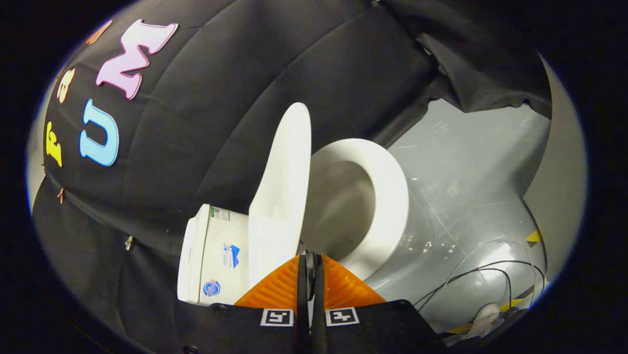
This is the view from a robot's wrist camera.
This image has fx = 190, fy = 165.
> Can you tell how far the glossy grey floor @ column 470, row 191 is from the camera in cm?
53.5 centimeters
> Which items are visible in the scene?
The scene contains a white toilet with its lid raised, black fabric, colourful letters, cables, a grey floor and a gripper with orange fingers.
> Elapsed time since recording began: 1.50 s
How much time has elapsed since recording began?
The elapsed time since recording began is 1.50 s.
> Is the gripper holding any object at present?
No, the gripper does not appear to be holding any object.
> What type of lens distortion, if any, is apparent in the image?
Strong fisheye distortion with dark edges.
